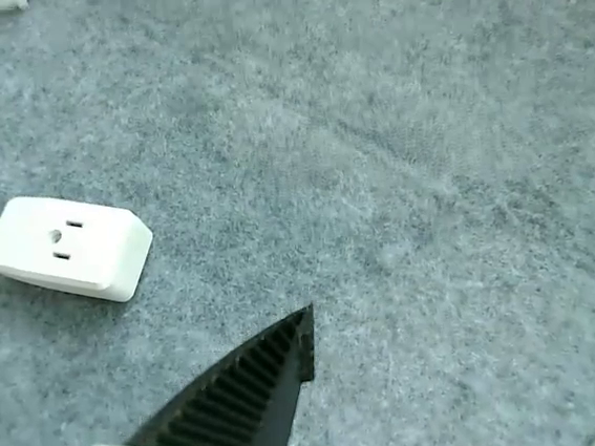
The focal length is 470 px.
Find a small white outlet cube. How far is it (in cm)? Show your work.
Location: (72, 247)
Edges: (65, 291), (80, 203)
Apparent span = √((80 - 65)² + (291 - 203)²) = 89 px
Actual span ≈ 3.0 cm
Depth = focal length · actual span / apparent span = 470 · 3.0 / 89 = 15.8 cm
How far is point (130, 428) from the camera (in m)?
0.162
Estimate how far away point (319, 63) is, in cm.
19.6
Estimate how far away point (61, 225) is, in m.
0.161
